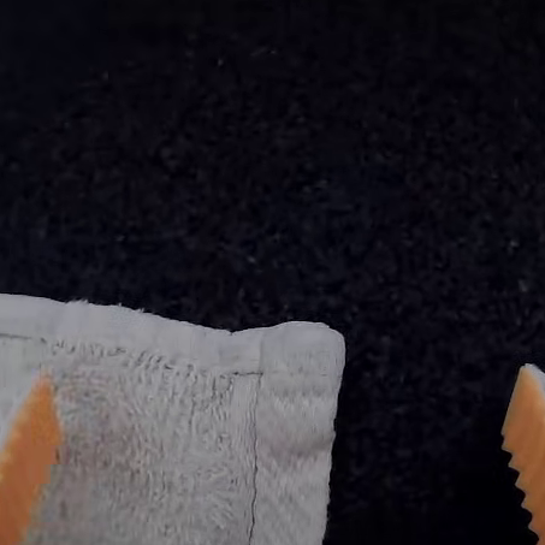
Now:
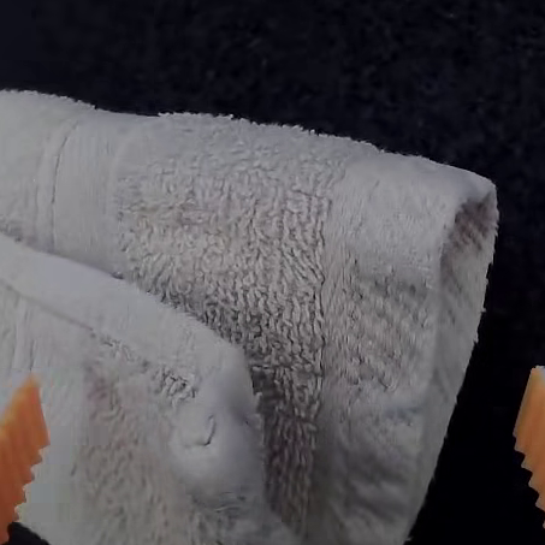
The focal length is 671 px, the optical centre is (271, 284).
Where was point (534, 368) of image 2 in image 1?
on the gripper
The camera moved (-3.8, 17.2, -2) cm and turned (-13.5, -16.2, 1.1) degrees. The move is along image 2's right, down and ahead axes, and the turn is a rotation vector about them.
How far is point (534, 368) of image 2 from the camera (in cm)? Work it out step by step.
Match in image 1: it moves with the camera, so can't triangulate
Estimated depth ≈ 11.1 cm
